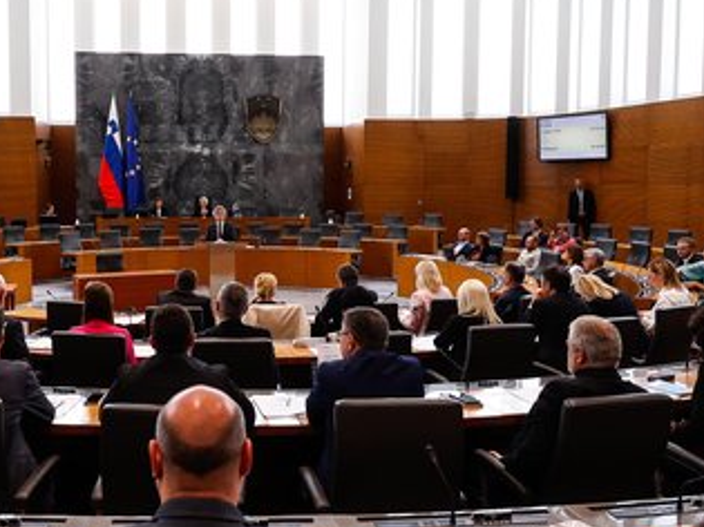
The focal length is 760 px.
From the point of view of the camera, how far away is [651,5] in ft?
45.0

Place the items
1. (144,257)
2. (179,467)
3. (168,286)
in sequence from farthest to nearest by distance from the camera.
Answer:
(144,257)
(168,286)
(179,467)

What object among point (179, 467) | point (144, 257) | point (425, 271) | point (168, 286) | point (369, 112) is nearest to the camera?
point (179, 467)

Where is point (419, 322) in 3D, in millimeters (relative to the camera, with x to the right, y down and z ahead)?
(475, 457, 6192)

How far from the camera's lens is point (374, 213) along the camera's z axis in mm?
16404

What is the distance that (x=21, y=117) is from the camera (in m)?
14.5

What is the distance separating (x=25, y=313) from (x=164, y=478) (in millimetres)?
5741

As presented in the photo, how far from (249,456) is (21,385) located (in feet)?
6.11

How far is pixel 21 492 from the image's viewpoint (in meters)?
2.74

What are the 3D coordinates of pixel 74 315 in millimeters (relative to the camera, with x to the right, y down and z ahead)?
(-2198, 411, 5707)

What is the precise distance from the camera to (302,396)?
3.86 meters

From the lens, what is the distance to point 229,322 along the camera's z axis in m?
4.54

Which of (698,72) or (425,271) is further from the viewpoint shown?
(698,72)

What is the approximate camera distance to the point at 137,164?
15.8m

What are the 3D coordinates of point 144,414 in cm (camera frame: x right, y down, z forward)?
(-80, 56, 279)

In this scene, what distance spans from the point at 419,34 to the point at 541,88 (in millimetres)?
2773

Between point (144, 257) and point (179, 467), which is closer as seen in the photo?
point (179, 467)

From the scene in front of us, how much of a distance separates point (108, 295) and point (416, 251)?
10569 mm

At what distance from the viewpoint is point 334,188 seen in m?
17.4

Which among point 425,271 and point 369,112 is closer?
point 425,271

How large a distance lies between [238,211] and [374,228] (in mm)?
3431

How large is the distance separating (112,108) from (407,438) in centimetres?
1424

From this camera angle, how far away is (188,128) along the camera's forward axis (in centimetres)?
1622
